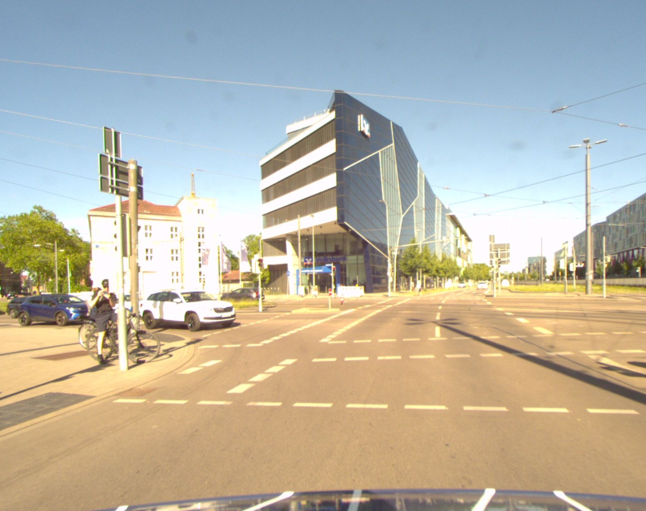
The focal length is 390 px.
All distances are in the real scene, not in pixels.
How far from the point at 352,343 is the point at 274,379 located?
4.01m

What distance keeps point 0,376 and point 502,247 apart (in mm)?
38772

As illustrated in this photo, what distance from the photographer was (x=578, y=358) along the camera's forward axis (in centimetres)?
731

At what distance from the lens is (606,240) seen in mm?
27103

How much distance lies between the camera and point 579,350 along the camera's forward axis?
26.8 feet

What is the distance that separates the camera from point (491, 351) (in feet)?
28.1

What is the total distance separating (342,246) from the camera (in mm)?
54055

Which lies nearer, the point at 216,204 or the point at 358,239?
the point at 358,239

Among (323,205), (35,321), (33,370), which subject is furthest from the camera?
(323,205)

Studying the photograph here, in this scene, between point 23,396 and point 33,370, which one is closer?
point 23,396

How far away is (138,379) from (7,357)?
5265 millimetres

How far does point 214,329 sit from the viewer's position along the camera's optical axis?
16500mm

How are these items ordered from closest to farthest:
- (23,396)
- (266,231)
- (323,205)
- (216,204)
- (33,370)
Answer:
(23,396), (33,370), (323,205), (266,231), (216,204)

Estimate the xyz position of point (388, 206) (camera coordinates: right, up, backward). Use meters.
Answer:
(9.74, 6.88, -56.48)

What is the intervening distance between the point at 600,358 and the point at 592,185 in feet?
96.2

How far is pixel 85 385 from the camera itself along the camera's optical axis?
7552mm

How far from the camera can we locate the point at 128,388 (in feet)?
23.8

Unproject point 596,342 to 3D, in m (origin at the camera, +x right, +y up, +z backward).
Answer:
(6.85, -2.13, -8.98)

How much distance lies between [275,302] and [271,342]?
71.6ft

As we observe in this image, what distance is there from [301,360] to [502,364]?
439 centimetres

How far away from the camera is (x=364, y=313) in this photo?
65.9 ft

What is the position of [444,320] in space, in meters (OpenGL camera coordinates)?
(4.97, -2.61, -15.12)

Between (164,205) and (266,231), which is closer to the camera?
(266,231)
